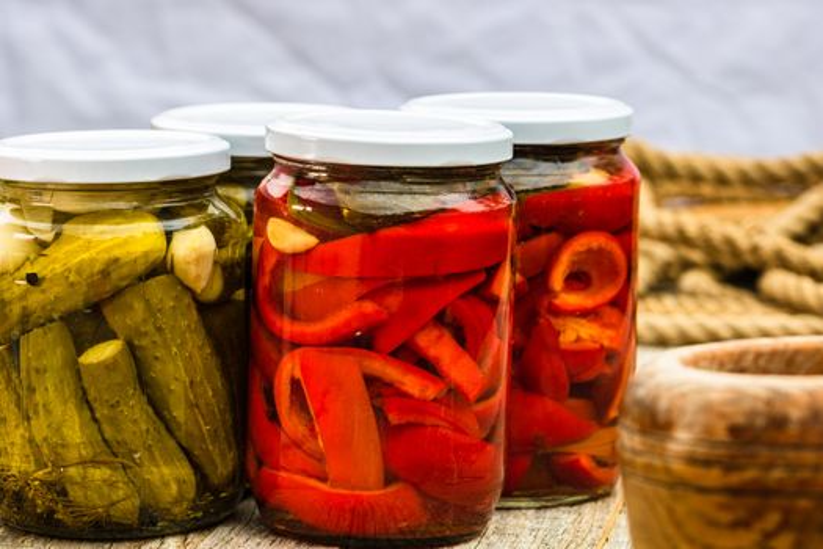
What would you say the width of the pickled cucumber near (179, 370) is (m)? A rough figure will do. Digits only.
0.03
Estimate the red bell pepper slice near (419, 247)'s real width, not how big it looks in the image. Give it in m. A rough figure will do. Digits only.
0.02
What is the longest measurement of the white metal lid near (389, 138) (m)? A rough figure will do. Digits only.
0.08
Roughly how far is the white metal lid near (389, 138) from the jar of pickled red pepper near (566, 287) in the actual scene (m)? A rough figure will do. Digits only.
0.11
What's the end-to-end length of the jar of pickled red pepper near (566, 287) (m)? A rough figure will do. Digits only.
0.15
What distance separates the pickled cucumber near (179, 370) from the red bell pepper slice near (419, 247) (m)? A rough figure will do. Digits only.
0.10
What is the maximum extent of the pickled cucumber near (179, 370) (m)? A rough figure will do. Digits only.
0.08
